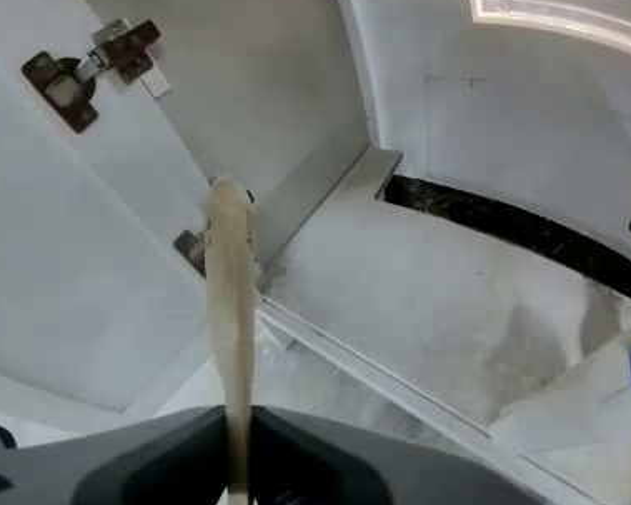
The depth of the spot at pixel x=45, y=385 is 12.9 centimeters.
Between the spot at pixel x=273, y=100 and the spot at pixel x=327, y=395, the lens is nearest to the spot at pixel x=273, y=100.
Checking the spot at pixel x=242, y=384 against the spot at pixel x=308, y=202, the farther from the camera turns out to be the spot at pixel x=308, y=202.
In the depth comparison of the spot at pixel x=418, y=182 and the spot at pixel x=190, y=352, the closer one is the spot at pixel x=190, y=352.
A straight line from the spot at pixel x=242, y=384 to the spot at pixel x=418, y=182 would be 63.3 centimeters long.
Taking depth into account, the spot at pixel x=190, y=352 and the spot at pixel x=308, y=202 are 28.6 centimeters apart.
